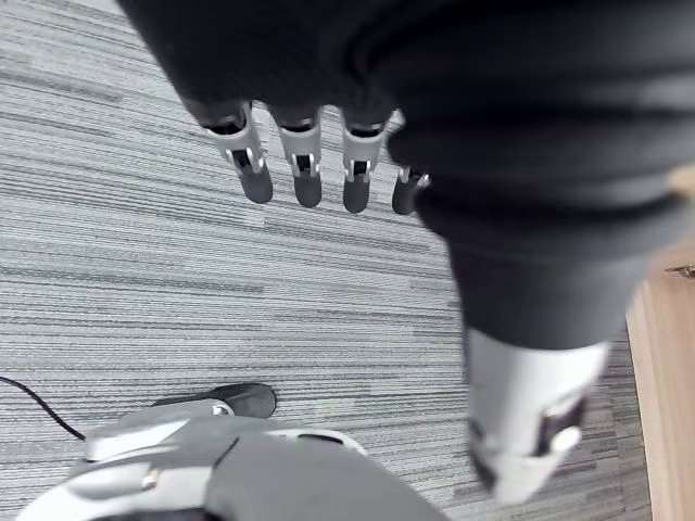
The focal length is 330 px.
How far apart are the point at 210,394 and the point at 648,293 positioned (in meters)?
1.207

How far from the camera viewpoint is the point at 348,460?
12.5cm

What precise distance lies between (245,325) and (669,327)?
1.224 metres

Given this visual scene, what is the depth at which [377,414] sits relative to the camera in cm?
65.4

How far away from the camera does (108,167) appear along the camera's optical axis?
0.527 m

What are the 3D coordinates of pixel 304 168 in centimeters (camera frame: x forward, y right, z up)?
(17.2, -2.7, 5.2)

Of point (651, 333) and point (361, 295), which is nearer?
point (361, 295)

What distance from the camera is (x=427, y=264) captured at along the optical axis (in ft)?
2.529

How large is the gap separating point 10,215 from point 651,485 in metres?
1.569

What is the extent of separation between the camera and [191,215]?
564 mm

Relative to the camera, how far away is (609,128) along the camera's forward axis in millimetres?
42

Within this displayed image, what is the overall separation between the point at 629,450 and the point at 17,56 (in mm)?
1625

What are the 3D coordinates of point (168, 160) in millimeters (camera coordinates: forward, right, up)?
(566, -321, 187)

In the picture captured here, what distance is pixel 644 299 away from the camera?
38.27 inches

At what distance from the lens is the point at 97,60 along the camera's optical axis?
55.0cm

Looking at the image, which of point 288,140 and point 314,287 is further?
point 314,287

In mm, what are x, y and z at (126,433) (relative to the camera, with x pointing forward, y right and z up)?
(201, -141, -102)

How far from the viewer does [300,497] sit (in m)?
0.109

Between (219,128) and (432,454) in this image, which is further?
(432,454)

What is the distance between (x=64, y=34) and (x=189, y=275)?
0.454 meters

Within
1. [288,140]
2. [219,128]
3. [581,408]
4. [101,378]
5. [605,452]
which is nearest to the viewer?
[581,408]

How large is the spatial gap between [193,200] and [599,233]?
62.2 centimetres

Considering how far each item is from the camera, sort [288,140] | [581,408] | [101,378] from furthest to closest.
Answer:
1. [101,378]
2. [288,140]
3. [581,408]
